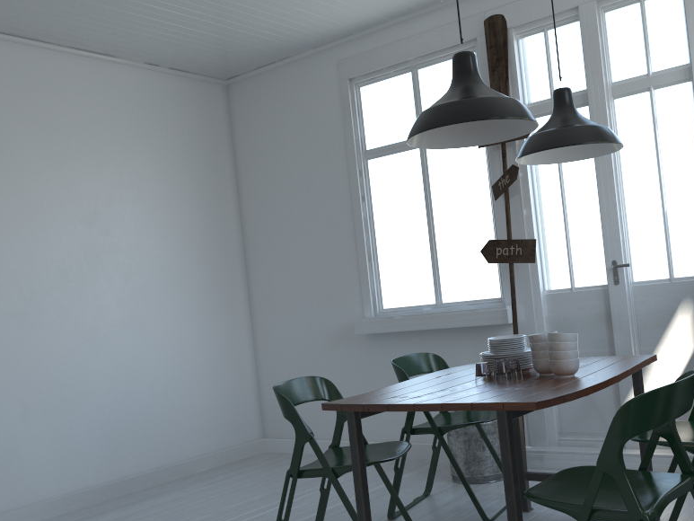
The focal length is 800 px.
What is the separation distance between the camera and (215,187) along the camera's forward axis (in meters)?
7.73

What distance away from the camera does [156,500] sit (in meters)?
6.18

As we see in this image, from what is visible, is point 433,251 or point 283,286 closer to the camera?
point 433,251

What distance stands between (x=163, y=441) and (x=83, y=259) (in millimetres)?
1707

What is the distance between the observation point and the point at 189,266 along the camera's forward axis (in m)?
7.37

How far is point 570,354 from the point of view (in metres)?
3.66

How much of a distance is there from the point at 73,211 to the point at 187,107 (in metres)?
1.64

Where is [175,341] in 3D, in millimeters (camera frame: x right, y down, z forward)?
(-1524, 725, 7139)

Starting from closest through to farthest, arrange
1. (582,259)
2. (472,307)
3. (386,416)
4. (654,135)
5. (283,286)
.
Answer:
(654,135) → (582,259) → (472,307) → (386,416) → (283,286)

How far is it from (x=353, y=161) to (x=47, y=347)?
2924 millimetres

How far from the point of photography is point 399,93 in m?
6.77

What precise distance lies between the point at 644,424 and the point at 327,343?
189 inches

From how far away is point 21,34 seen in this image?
6.29m

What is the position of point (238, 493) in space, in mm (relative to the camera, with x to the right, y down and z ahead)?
(-837, 1796, 6109)

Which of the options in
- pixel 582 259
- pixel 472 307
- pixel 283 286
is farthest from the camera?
pixel 283 286

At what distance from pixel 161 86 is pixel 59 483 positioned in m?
3.54

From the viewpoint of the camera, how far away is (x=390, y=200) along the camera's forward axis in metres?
6.86

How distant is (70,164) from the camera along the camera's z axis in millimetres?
6553

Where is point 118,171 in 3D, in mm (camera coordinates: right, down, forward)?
(-1940, -755, 6896)

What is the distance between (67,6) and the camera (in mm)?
5831

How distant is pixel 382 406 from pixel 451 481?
8.41 feet

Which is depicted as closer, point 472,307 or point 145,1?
point 145,1

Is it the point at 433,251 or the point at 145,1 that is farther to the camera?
the point at 433,251
